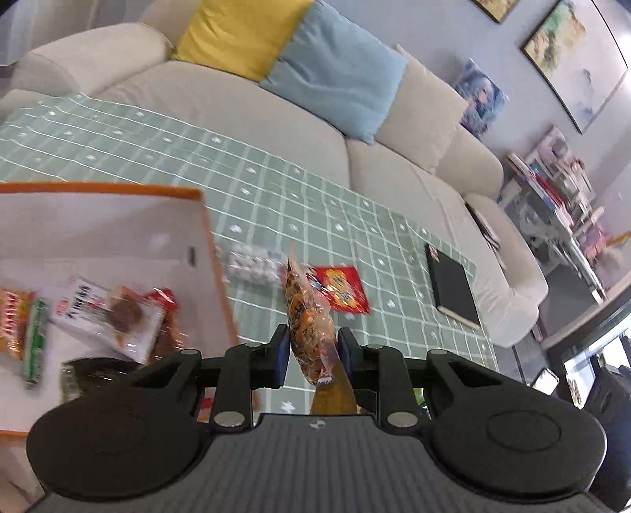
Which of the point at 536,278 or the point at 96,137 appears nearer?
the point at 96,137

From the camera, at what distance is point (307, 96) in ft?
2.826

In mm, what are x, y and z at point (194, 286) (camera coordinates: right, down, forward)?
(-128, 24, 290)

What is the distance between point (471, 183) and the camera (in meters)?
1.325

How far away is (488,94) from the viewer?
3.626ft

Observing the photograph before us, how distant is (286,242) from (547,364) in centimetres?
245.9

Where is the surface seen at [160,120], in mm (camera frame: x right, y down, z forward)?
(-329, -303, 506)

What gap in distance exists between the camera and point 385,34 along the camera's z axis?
1.008 m

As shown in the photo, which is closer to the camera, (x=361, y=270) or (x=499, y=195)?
(x=361, y=270)

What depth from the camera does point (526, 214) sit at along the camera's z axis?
1424mm

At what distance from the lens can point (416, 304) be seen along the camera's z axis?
53.3 centimetres

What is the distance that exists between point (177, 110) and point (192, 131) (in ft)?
0.302

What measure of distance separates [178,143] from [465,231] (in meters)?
0.915

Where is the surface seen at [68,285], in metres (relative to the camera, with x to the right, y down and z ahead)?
(-0.273, 0.024, 0.238)

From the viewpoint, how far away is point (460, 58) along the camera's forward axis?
1063 millimetres

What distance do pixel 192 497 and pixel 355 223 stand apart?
0.596m

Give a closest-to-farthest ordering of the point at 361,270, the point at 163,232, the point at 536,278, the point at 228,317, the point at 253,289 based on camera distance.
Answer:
1. the point at 228,317
2. the point at 163,232
3. the point at 253,289
4. the point at 361,270
5. the point at 536,278

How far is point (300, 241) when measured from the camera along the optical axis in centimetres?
48.4

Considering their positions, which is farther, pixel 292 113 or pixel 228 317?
pixel 292 113

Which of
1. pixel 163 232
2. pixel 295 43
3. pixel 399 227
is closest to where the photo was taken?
pixel 163 232

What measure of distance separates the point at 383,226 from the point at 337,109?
489 mm

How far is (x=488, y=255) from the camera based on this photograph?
0.954 metres

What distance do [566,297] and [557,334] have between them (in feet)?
1.009
